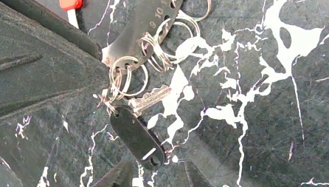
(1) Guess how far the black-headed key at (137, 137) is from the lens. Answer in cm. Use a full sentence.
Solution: Measured from the camera, the black-headed key at (137, 137) is 20.5 cm away.
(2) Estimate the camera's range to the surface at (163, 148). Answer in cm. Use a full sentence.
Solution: The surface at (163, 148) appears at a camera distance of 20.0 cm.
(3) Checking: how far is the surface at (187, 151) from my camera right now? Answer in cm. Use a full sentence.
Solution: The distance between the camera and the surface at (187, 151) comes out to 19.0 cm.
